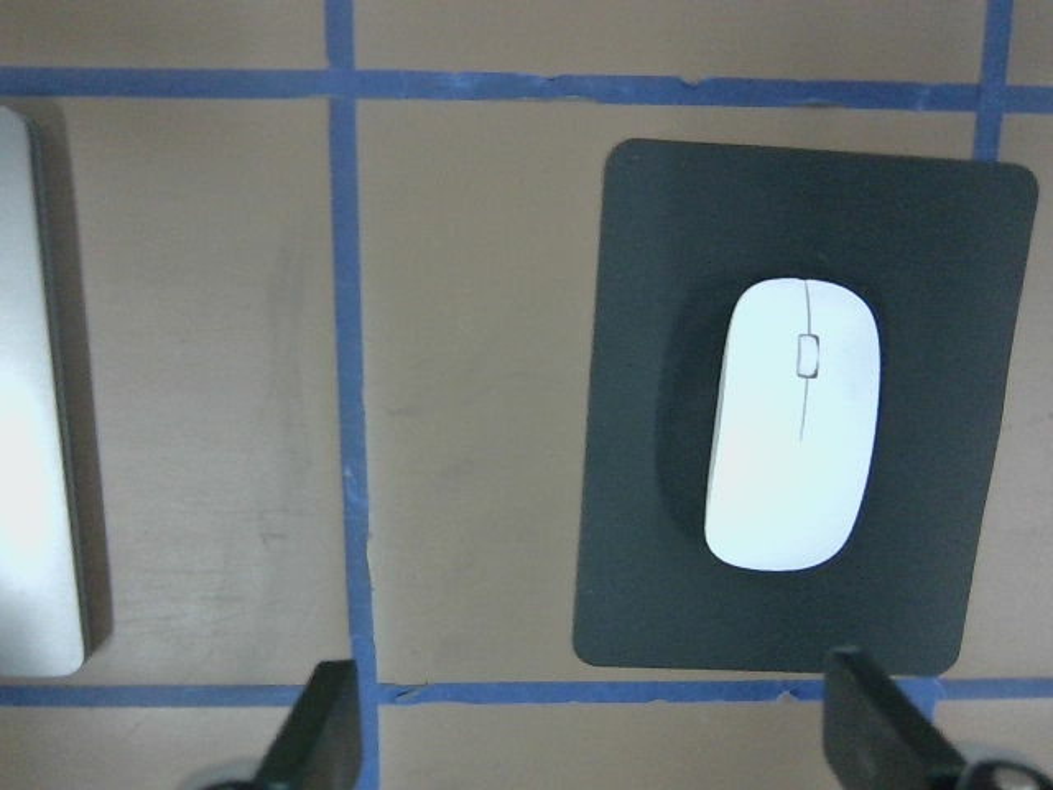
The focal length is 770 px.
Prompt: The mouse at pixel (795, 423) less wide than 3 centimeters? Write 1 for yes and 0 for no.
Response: 0

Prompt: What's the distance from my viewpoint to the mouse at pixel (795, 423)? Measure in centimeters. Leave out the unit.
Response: 27.5

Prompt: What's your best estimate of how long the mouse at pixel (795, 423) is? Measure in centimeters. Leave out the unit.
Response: 11.0

